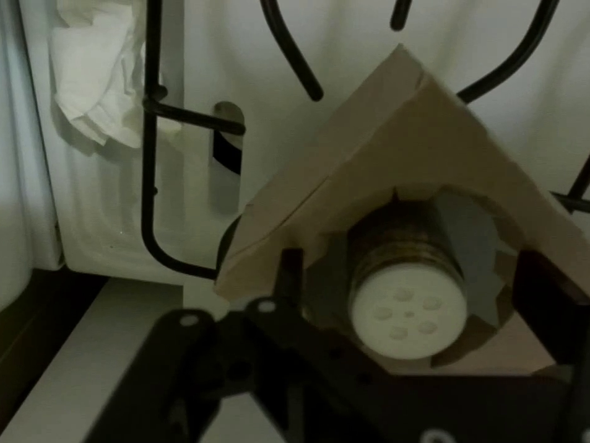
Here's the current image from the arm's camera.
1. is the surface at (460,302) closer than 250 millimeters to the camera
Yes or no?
Yes.
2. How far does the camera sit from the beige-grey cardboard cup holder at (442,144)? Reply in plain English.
Around 138 millimeters.
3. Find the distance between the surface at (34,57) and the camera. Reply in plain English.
I'd estimate 254 millimeters.
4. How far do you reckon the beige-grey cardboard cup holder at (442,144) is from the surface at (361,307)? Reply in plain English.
About 58 millimeters apart.
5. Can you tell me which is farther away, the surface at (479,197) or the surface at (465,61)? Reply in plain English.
I'd go with the surface at (465,61).
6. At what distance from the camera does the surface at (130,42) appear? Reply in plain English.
The surface at (130,42) sits about 241 millimeters away.
